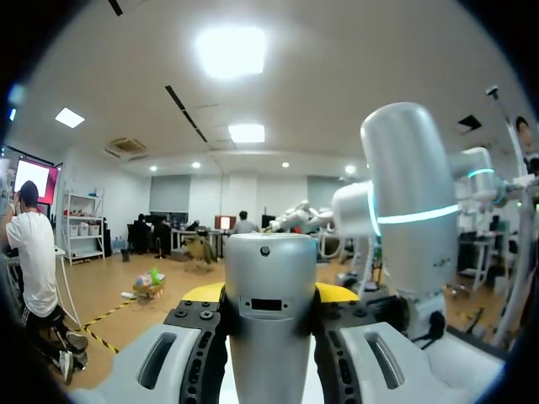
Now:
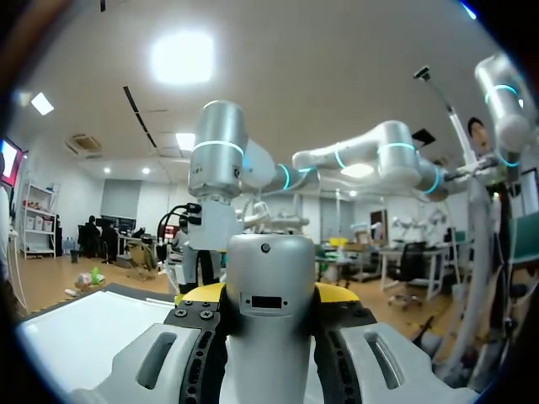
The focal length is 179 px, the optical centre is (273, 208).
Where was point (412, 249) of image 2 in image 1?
[464, 238]
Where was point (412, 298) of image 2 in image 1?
[461, 287]
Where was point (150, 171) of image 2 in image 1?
[201, 165]
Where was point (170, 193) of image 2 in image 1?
[223, 184]
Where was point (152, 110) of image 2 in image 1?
[201, 106]
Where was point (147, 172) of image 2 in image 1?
[198, 166]
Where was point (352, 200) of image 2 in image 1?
hidden
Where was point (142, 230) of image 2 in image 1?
[196, 222]
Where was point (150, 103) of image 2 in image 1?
[197, 99]
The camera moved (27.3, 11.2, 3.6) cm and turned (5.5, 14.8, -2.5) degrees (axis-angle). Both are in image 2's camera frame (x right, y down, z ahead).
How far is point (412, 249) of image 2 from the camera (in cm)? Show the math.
Same point in image 1: (464, 238)
Lens distortion: too large to triangulate
Estimated depth: about 184.2 cm
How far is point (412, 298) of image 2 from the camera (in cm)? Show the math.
Same point in image 1: (461, 287)
Lens distortion: too large to triangulate
Estimated depth: about 173.2 cm
